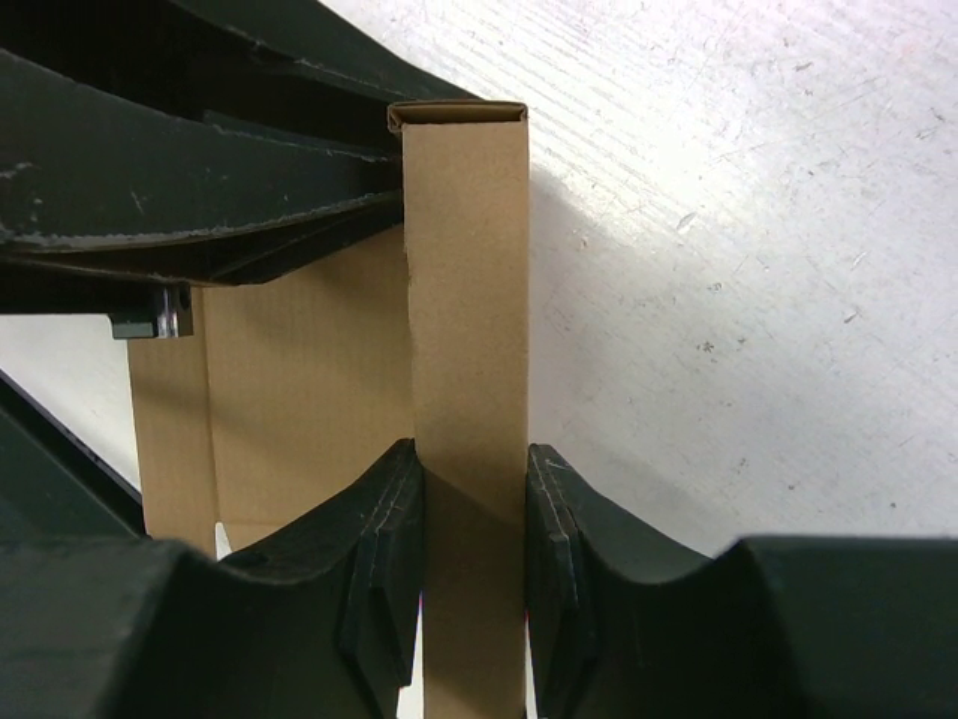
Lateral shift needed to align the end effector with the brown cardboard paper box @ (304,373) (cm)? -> My estimate is 5.5 cm to the left.
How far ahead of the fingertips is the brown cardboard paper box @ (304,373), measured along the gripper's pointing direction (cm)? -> The brown cardboard paper box @ (304,373) is 4.3 cm ahead.
